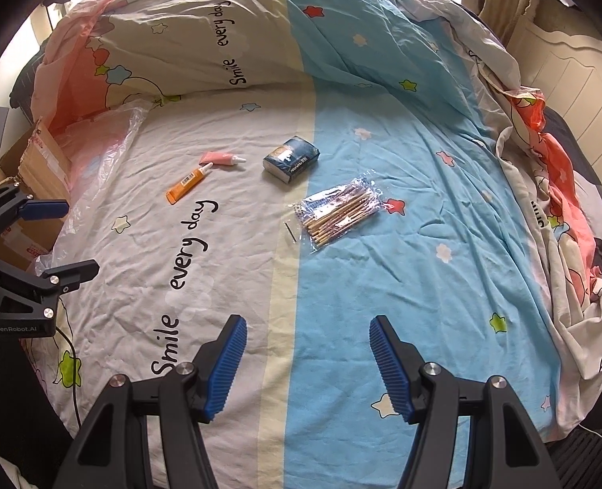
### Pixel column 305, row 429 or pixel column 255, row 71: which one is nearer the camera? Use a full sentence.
Pixel column 305, row 429 and pixel column 255, row 71 differ in depth, and the closer of them is pixel column 305, row 429.

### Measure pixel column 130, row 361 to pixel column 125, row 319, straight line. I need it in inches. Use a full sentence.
The segment joining pixel column 130, row 361 and pixel column 125, row 319 has a length of 1.9 inches.

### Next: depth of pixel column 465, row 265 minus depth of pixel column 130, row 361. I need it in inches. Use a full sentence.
The additional distance from the camera to pixel column 465, row 265, beyond pixel column 130, row 361, is 2.1 inches.

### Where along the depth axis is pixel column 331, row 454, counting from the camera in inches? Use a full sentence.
The photo places pixel column 331, row 454 at a depth of 6.7 inches.

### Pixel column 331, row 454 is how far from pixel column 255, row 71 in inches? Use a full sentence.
Pixel column 331, row 454 lies at a distance from pixel column 255, row 71 of about 22.4 inches.

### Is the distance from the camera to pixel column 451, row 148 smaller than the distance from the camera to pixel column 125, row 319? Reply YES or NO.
NO

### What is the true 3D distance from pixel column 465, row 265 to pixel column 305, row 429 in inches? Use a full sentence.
The segment joining pixel column 465, row 265 and pixel column 305, row 429 has a length of 10.4 inches.

